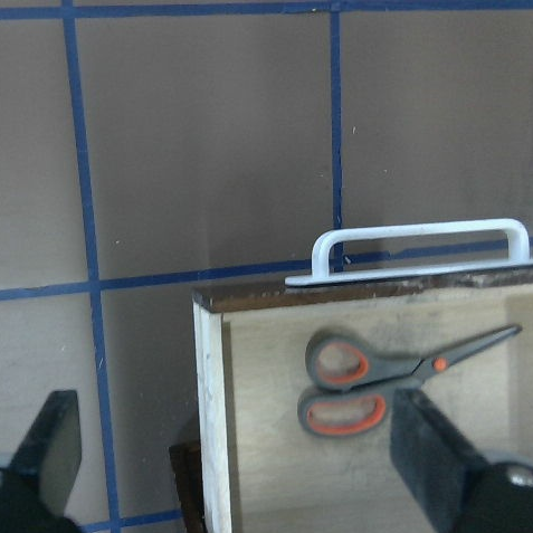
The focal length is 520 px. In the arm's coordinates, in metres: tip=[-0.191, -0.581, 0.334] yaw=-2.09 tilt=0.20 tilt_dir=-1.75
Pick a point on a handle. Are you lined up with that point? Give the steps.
Handle: pixel (517, 237)
Spot straight below the gripper: (152, 259)
Error right in the image ≈ 0.257 m
Error up in the image ≈ 0.025 m
Image right, in the arm's axes = (cos(yaw), sin(yaw)) = (cos(-2.09), sin(-2.09)) = (-0.496, -0.868)
Image up, in the arm's axes = (-sin(yaw), cos(yaw)) = (0.868, -0.496)
Move = error right × image right + error up × image up = 0.257 × (-0.496, -0.868) + 0.025 × (0.868, -0.496) = (-0.106, -0.235) m
Target = tip + move = (-0.191, -0.581) + (-0.106, -0.235) = (-0.297, -0.816) m
Length of the move = √((-0.106)² + (-0.235)²) = 0.258 m
Lined up (within 0.02 m)? 0.258 ≥ 0.02, so no
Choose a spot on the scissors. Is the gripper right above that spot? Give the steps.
Scissors: pixel (363, 379)
Spot straight below the gripper: (152, 259)
Error right in the image ≈ 0.148 m
Error up in the image ≈ -0.081 m
Image right, in the arm's axes = (cos(yaw), sin(yaw)) = (cos(-2.09), sin(-2.09)) = (-0.496, -0.868)
Image up, in the arm's axes = (-sin(yaw), cos(yaw)) = (0.868, -0.496)
Move = error right × image right + error up × image up = 0.148 × (-0.496, -0.868) + (-0.081) × (0.868, -0.496) = (-0.144, -0.088) m
Target = tip + move = (-0.191, -0.581) + (-0.144, -0.088) = (-0.335, -0.669) m
Length of the move = √((-0.144)² + (-0.088)²) = 0.169 m
Lined up (within 0.02 m)? 0.169 ≥ 0.02, so no
